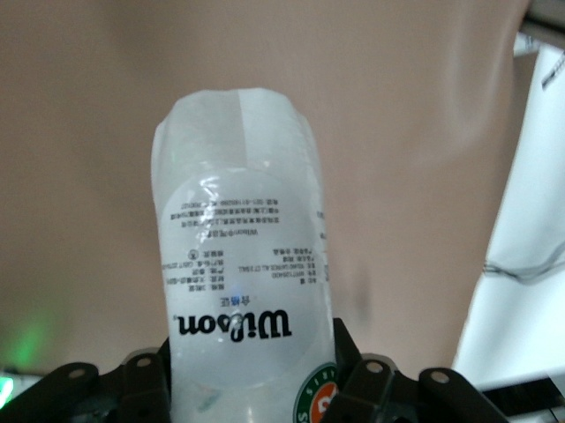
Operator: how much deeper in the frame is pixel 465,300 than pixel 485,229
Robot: about 15 cm
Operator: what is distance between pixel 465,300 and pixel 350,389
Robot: about 79 cm
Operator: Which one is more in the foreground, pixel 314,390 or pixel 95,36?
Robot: pixel 314,390
